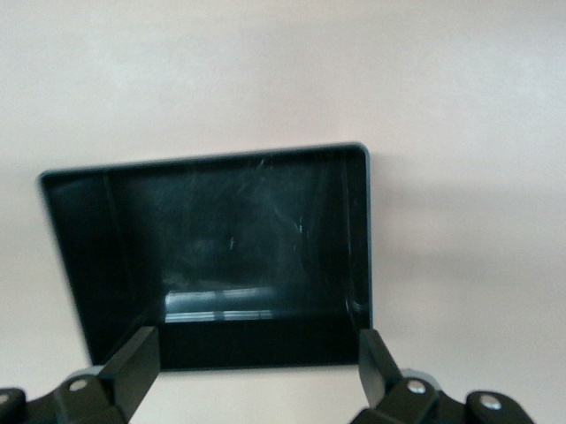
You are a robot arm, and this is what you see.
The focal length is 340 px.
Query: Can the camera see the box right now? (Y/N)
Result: Y.
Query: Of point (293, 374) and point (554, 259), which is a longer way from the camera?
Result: It's point (293, 374).
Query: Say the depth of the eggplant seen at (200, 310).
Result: No eggplant in view, so I can't say.
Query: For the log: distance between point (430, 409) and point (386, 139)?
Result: Approximately 33.9 cm.
